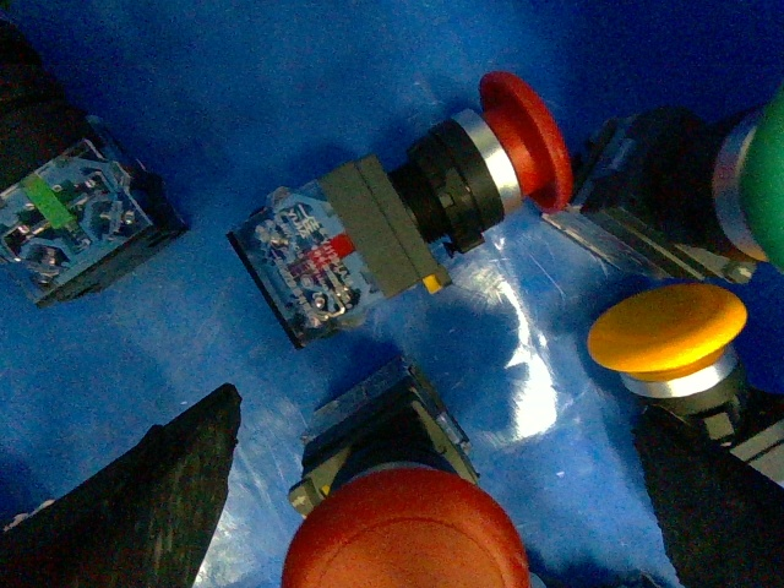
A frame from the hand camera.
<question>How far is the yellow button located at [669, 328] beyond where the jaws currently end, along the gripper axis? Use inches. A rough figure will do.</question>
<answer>1</answer>
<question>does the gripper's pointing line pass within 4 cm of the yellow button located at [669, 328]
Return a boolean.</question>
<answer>False</answer>
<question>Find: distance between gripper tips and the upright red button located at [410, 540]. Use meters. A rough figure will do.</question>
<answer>0.04</answer>
